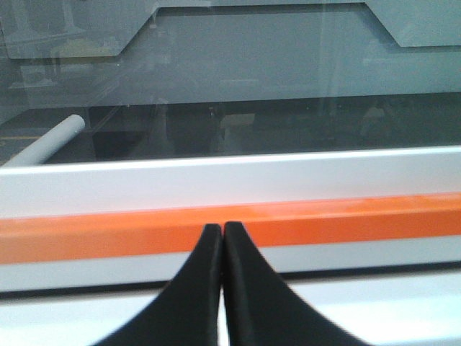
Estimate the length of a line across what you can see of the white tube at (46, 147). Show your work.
True size: about 3.5 cm
Endpoints: (39, 138), (52, 155)
Size in the image = sqrt((52 - 39)^2 + (155 - 138)^2) = 21 px
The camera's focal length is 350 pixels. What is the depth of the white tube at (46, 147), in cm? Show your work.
Distance from the camera = focal length * true size / size in the image = 350 * 3.5 / 21 = 58.3 cm
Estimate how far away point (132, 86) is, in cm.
90.8
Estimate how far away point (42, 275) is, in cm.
26.8
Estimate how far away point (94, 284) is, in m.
0.275
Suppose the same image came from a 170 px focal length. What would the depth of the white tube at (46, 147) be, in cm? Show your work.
Distance from the camera = focal length * true size / size in the image = 170 * 3.5 / 21 = 28.3 cm
